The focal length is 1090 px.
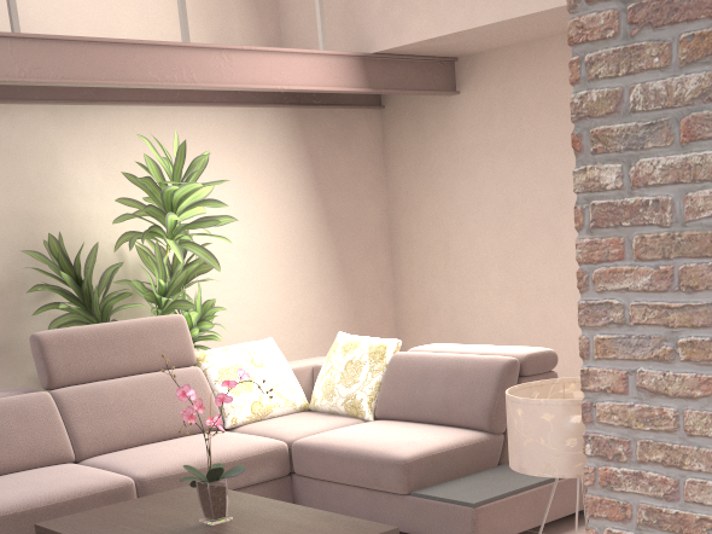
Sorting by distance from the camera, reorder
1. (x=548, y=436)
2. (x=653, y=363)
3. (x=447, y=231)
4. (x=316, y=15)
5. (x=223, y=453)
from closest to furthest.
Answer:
(x=653, y=363), (x=548, y=436), (x=223, y=453), (x=316, y=15), (x=447, y=231)

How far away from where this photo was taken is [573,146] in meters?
2.59

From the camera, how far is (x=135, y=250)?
638 cm

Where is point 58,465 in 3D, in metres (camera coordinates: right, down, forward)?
(-1.30, 0.86, 4.77)

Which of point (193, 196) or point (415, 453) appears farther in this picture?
point (193, 196)

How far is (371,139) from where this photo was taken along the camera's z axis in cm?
752

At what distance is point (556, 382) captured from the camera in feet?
10.3

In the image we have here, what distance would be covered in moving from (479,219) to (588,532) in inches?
175

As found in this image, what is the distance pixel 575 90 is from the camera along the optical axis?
259 cm

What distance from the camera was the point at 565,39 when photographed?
637cm

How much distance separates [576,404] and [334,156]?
473 centimetres

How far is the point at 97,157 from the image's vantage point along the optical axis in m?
6.26

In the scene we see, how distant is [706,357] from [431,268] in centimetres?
499

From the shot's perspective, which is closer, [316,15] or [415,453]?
[415,453]

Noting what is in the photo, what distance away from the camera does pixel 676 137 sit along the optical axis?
2389 millimetres

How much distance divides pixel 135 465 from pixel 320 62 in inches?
106

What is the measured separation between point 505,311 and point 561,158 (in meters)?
0.99

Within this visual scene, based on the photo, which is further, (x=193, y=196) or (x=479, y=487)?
(x=193, y=196)

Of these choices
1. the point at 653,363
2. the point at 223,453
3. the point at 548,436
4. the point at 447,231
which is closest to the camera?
the point at 653,363

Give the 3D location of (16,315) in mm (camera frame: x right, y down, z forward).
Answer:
(-1775, 270, 5909)

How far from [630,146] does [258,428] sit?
10.5ft

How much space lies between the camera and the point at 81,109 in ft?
20.4

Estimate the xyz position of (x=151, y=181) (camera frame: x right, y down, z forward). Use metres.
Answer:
(-1.01, -0.40, 5.71)
